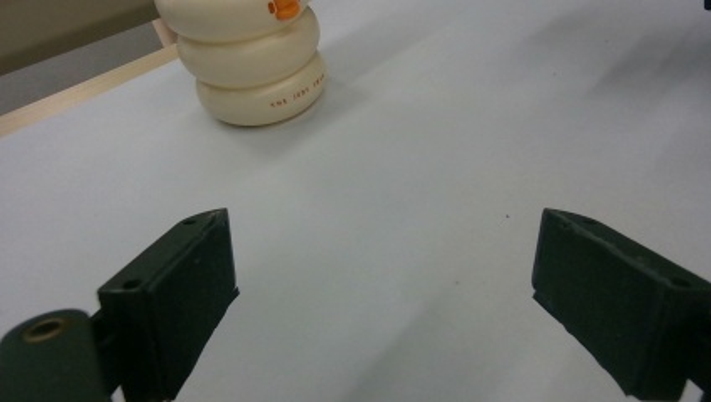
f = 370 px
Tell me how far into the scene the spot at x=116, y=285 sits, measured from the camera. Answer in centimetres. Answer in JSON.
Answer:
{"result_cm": 6.3}
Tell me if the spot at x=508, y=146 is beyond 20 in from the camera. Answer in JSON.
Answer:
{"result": false}
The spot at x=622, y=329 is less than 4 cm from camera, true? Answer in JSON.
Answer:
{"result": false}
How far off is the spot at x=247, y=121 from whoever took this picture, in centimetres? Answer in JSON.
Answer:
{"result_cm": 27.0}
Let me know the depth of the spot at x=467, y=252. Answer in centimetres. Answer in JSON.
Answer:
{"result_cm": 19.3}
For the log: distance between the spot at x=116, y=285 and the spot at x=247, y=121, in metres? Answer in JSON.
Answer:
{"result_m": 0.222}
